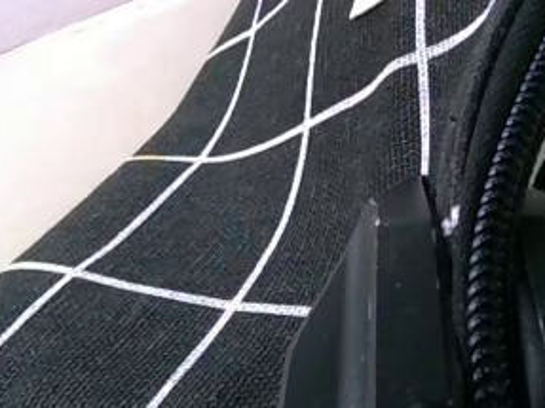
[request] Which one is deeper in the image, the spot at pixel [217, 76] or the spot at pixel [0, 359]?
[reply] The spot at pixel [217, 76].
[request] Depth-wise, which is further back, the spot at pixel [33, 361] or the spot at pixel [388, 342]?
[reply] The spot at pixel [33, 361].
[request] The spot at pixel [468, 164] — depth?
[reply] 7.7 cm.
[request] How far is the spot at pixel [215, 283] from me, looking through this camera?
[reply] 13.2 cm.
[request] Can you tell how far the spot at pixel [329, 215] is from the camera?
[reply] 12.3 cm.
